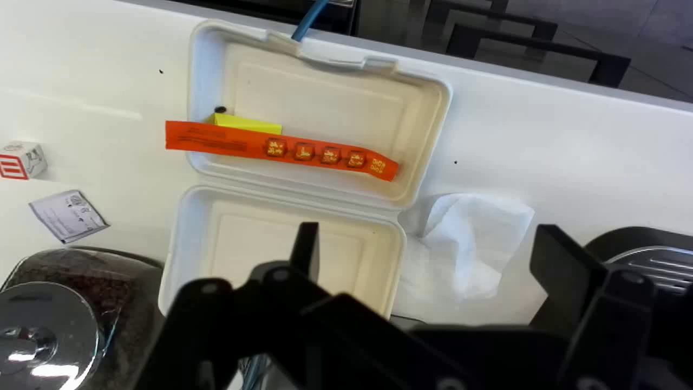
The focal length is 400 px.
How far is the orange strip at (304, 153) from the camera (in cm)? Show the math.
Actual size ≈ 21.8 cm
Endpoints: (166, 133), (398, 167)
Size in pixels = sqrt((398 - 166)^2 + (167 - 133)^2) = 234 px
Distance = focal length * actual size / size in pixels = 400 * 21.8 / 234 = 37.3 cm
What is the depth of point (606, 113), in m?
0.377
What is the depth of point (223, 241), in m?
0.452
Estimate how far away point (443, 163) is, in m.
0.417
